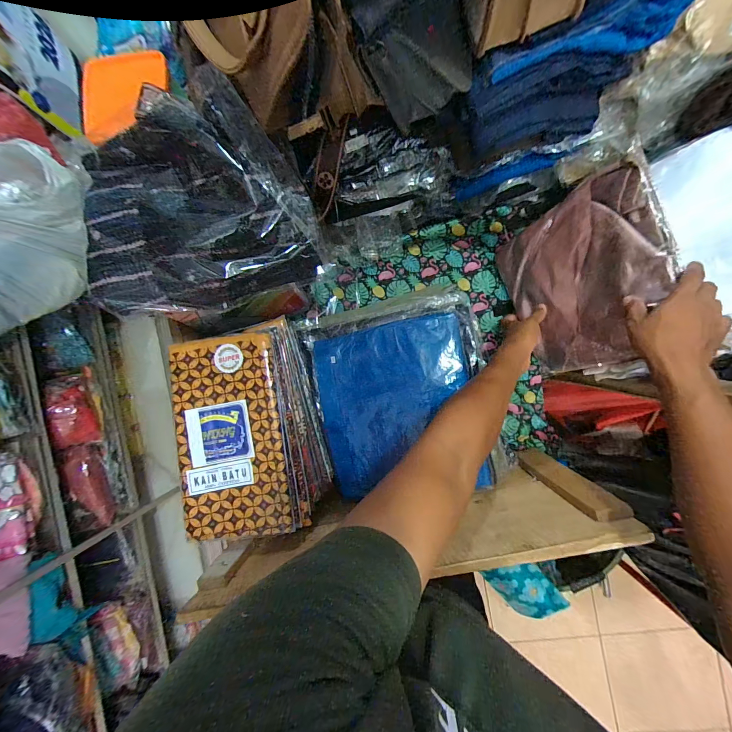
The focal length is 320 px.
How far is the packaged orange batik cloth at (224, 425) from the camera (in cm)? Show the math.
Opposite edges: (217, 337), (243, 539)
True span ≈ 32.3 cm
Span in the image = √((243 - 217)² + (539 - 337)²) = 204 px
Depth = focal length × true span / span in the image = 320 × 32.3 / 204 = 50.7 cm
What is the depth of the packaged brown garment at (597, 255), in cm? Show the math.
Opposite edges: (569, 193), (635, 358)
True span ≈ 29.5 cm
Span in the image = √((635 - 569)² + (358 - 193)²) = 178 px
Depth = focal length × true span / span in the image = 320 × 29.5 / 178 = 53.0 cm
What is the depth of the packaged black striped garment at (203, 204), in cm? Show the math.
Opposite edges: (204, 64), (203, 310)
True span ≈ 34.0 cm
Span in the image = √((204 - 203)² + (310 - 64)²) = 246 px
Depth = focal length × true span / span in the image = 320 × 34.0 / 246 = 44.2 cm
